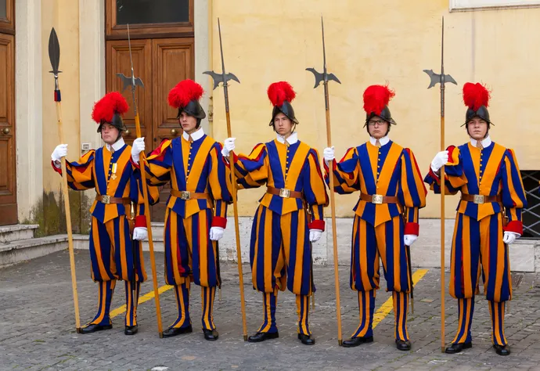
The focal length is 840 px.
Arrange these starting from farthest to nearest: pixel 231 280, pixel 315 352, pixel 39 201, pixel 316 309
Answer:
pixel 39 201, pixel 231 280, pixel 316 309, pixel 315 352

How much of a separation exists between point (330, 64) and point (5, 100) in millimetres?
4195

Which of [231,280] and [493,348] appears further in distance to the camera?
[231,280]

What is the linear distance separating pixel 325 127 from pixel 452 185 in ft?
12.7

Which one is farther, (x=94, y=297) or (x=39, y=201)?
(x=39, y=201)

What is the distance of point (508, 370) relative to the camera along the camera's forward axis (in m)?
5.75

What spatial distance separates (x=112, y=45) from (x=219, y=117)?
7.11 ft

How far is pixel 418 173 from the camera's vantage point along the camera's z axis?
6.45m

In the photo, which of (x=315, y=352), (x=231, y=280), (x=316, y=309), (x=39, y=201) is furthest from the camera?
(x=39, y=201)

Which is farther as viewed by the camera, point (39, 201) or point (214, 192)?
point (39, 201)

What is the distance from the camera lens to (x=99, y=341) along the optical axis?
21.7 ft

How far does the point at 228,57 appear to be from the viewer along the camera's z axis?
10359 mm

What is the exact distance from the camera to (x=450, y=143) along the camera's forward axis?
9805 millimetres

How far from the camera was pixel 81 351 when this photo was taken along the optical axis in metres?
6.32

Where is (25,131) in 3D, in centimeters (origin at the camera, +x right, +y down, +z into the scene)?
(-316, -70, 1087)

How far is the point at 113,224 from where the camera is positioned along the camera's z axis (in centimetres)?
686

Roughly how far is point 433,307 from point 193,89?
3.07 meters

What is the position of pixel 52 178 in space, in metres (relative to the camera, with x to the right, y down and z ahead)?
(-2.93, -0.10, 11.33)

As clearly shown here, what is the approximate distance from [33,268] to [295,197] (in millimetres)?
4619

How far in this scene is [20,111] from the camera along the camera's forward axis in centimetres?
1086

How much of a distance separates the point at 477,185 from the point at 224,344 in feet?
7.50

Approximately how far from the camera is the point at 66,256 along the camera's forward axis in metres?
10.8

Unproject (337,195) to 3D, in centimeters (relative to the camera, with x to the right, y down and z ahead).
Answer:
(82, 12, 1020)
